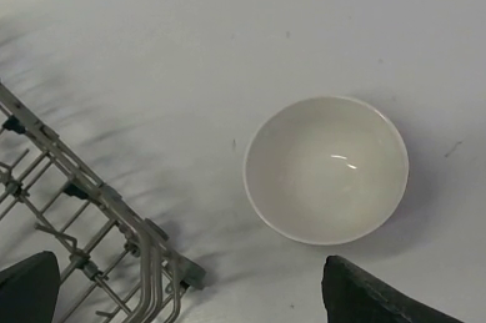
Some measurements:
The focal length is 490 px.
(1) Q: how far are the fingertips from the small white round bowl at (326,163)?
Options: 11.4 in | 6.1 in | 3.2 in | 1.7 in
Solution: 11.4 in
